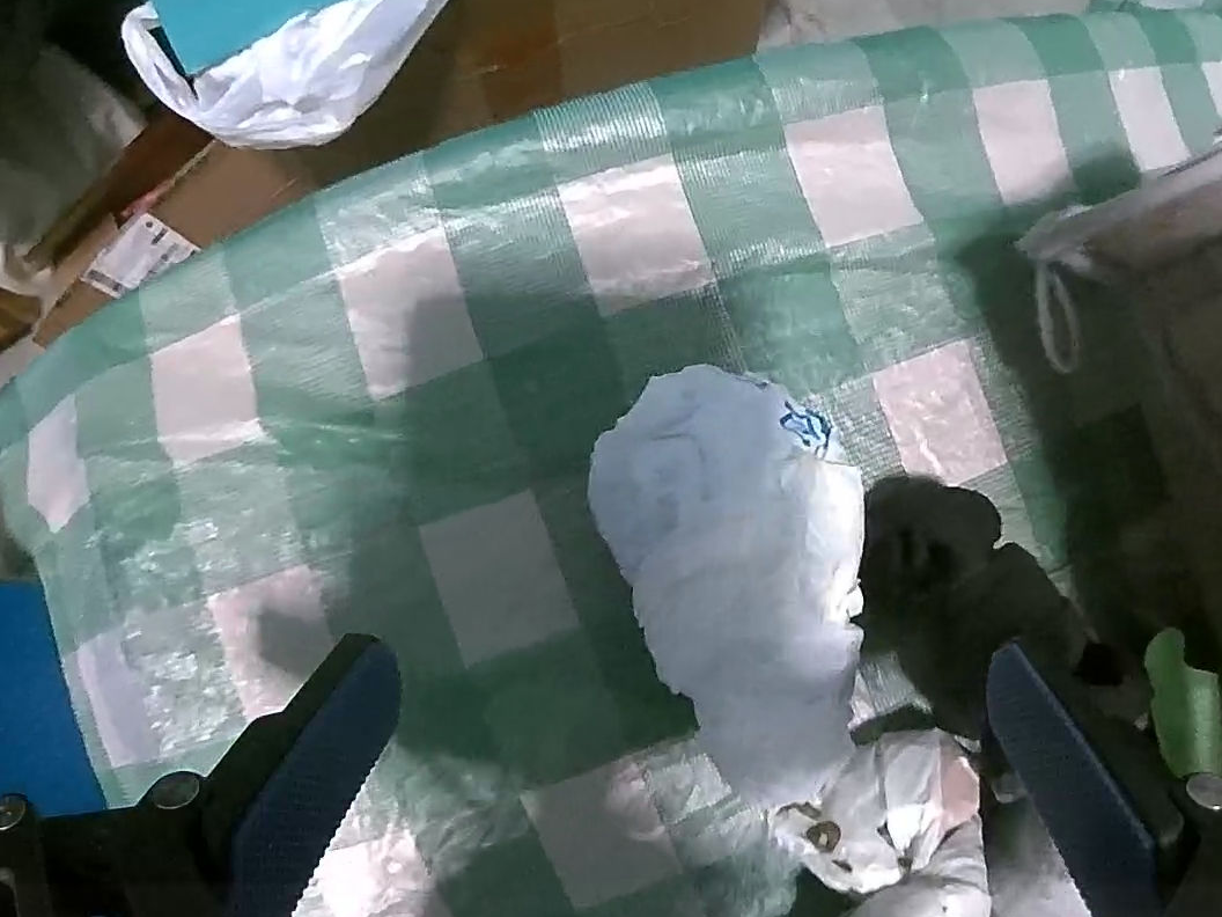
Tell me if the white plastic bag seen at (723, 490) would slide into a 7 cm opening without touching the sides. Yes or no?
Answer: yes
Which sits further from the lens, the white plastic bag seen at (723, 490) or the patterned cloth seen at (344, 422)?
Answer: patterned cloth
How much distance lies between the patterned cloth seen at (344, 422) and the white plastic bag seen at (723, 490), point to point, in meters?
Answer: 0.095
